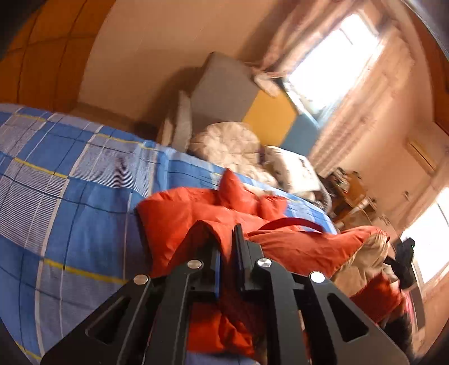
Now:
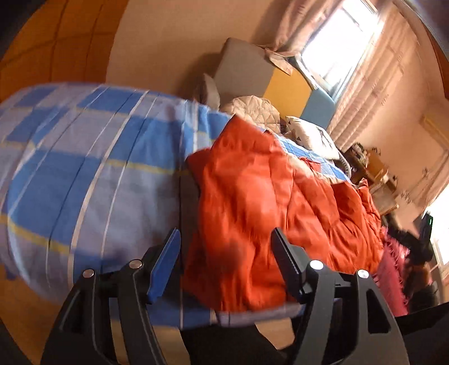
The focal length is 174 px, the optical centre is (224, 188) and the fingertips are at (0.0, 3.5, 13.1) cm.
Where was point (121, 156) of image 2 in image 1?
[57, 253]
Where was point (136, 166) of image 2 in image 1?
[75, 270]
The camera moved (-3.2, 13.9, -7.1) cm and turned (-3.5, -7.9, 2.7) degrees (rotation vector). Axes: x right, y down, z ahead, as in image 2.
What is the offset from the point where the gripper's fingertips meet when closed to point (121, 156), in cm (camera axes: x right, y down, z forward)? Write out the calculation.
Same point in image 1: (57, 253)
Lens distortion: too large to triangulate
Estimated depth ≈ 24.0 cm
Right of the camera ≈ -16.6 cm
Down from the camera ≈ -5.1 cm
From the fingertips = (right, down, depth) − fingertips = (-16.6, -5.1, 24.0) − (0.0, 3.5, 13.1) = (-16.6, -8.6, 10.9) cm
Between the fingers? no
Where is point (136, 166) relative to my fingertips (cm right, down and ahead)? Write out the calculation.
Same point in image 1: (75, 270)
Lens distortion: too large to triangulate
Estimated depth ≈ 24.3 cm
Right of the camera ≈ -13.6 cm
Down from the camera ≈ -3.3 cm
From the fingertips = (right, down, depth) − fingertips = (-13.6, -3.3, 24.3) − (0.0, 3.5, 13.1) = (-13.6, -6.8, 11.2) cm
Between the fingers? no
